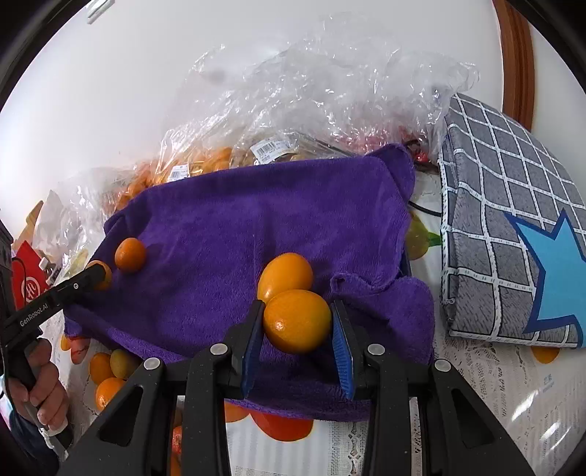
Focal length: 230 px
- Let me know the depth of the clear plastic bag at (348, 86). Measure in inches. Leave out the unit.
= 8.4
